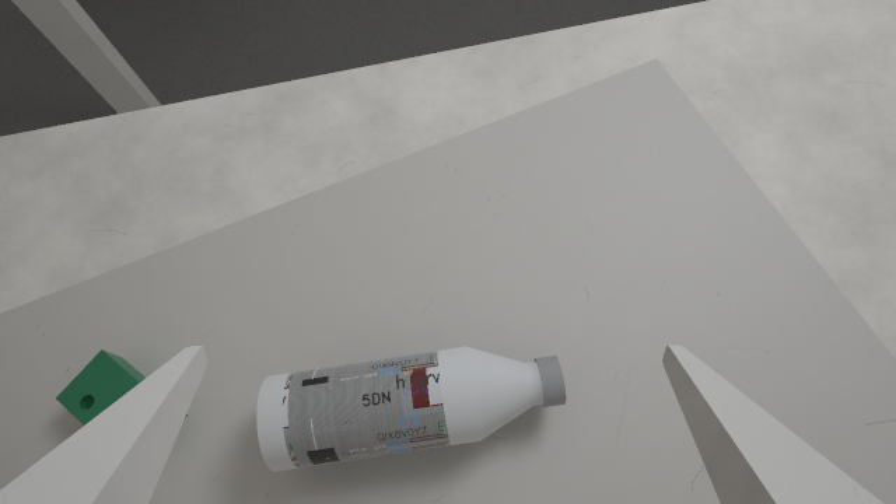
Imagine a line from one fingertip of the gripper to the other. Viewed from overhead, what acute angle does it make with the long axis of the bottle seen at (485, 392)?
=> Approximately 7°.
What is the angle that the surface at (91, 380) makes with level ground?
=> Approximately 0°.
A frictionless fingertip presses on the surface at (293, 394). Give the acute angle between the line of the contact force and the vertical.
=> Approximately 20°.
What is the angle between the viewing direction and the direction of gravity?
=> Approximately 25°.
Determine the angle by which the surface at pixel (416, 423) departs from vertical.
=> Approximately 54°.
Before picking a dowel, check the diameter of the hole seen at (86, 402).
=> Approximately 0.01 m.
